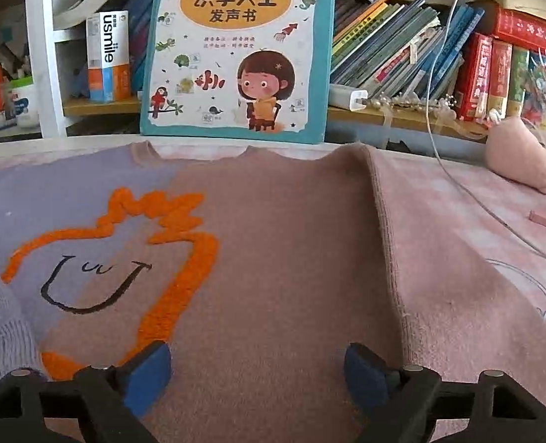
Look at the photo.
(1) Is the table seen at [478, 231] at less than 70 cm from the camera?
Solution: Yes
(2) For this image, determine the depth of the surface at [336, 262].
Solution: Approximately 22.0 cm
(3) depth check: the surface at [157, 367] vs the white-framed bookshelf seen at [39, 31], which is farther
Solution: The white-framed bookshelf seen at [39, 31]
